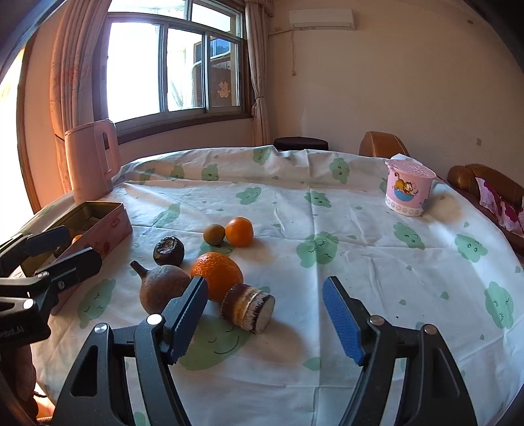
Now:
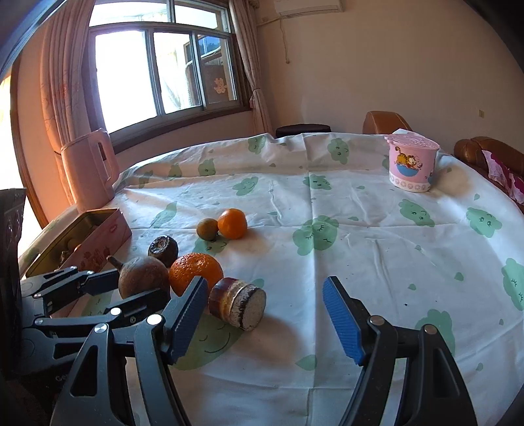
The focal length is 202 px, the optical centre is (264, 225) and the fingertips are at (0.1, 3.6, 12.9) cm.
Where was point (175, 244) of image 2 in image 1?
[182, 247]
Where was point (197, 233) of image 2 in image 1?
[203, 238]
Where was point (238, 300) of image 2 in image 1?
[253, 305]
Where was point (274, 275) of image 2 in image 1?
[279, 284]
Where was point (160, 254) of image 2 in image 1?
[167, 255]
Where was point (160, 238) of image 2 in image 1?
[167, 238]
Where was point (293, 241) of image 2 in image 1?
[297, 253]
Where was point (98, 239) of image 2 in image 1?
[99, 232]
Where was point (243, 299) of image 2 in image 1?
[258, 304]
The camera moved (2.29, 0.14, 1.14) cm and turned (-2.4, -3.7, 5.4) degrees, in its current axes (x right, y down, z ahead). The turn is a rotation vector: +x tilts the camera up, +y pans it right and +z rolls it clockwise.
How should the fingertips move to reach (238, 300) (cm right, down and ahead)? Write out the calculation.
Match in image 1: (253, 305)
Lens distortion: small
Without the rotation = (253, 305) rotated by (2.4, 3.7, -5.4) degrees = (273, 295)
Parallax in x = 273 - 238 = 35 px
Pixels from centre = 273 - 264 = 9 px
Depth = (focal length * move right - pixels from centre * move ahead) / parallax = (202 * 2.29 - 9 * 1.14) / 35 = (462.58 - 10.26) / 35 = 452.32 / 35 = 12.9 cm
Right of the camera ~ -1.7 cm
Down from the camera ~ 5.0 cm
Offset = (right, down, depth) - fingertips = (-1.7, 5.0, 12.9) - (0.1, 3.6, 12.9) = (-1.8, 1.4, 0.0) cm
Would closing now pinch that exact spot? maybe
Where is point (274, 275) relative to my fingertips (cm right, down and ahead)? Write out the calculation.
Match in image 1: (279, 284)
Lens distortion: small
Without the rotation = (279, 284) rotated by (2.4, 3.7, -5.4) degrees = (297, 273)
Parallax in x = 297 - 274 = 23 px
Pixels from centre = 297 - 264 = 33 px
Depth = (focal length * move right - pixels from centre * move ahead) / parallax = (202 * 2.29 - 33 * 1.14) / 23 = (462.58 - 37.62) / 23 = 424.96 / 23 = 18.5 cm
Right of the camera = (x - centre x) * depth / focal length = (274 - 264) * 18.5 / 202 = 0.9 cm
Down from the camera = (y - centre y) * depth / focal length = (275 - 225) * 18.5 / 202 = 4.6 cm
Offset = (right, down, depth) - fingertips = (0.9, 4.6, 18.5) - (0.1, 3.6, 12.9) = (0.8, 1.0, 5.6) cm
Would closing now pinch that exact spot? no
